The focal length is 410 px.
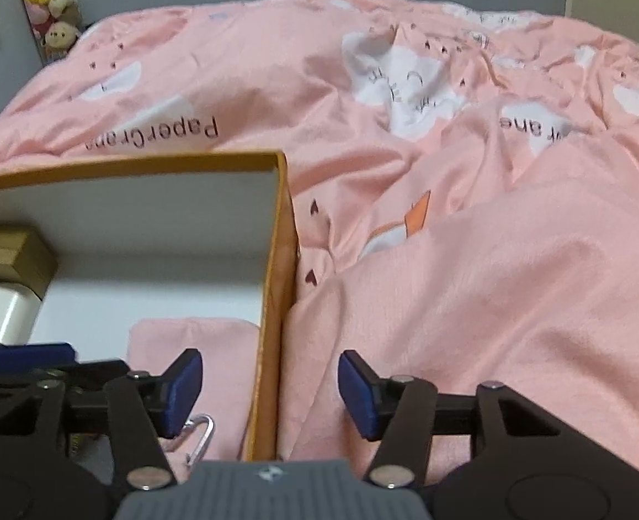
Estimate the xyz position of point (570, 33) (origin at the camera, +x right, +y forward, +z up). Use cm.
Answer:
(59.5, 72.0, 51.1)

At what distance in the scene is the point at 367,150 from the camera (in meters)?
0.395

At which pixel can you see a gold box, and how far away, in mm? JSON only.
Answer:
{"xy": [14, 258], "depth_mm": 279}

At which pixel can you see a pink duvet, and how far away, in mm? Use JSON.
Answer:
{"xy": [472, 220], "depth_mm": 223}

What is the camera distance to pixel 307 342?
231 millimetres

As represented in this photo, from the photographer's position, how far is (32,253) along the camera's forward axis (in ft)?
0.989

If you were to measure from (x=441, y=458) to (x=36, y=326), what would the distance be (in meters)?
0.339

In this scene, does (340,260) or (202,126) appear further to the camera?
(202,126)

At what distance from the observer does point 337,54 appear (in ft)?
1.484

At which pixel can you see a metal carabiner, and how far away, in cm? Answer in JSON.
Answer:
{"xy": [199, 432], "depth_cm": 20.3}

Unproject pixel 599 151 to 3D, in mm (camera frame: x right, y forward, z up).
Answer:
(283, 334, 106)

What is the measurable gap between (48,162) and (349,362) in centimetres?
43.6

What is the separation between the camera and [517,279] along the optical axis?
182 mm

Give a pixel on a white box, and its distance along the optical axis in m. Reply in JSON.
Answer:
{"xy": [3, 316], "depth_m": 0.278}

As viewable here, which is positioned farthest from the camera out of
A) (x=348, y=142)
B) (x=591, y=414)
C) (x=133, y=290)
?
(x=348, y=142)

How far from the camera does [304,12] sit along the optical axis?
1.660 feet

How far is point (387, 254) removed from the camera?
0.241 metres

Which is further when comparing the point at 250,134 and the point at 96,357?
the point at 250,134

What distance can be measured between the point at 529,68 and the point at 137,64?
649 mm

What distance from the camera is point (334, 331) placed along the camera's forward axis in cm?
22.5

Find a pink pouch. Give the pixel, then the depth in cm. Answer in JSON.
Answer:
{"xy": [196, 336], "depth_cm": 24.3}

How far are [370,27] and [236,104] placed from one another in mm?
235
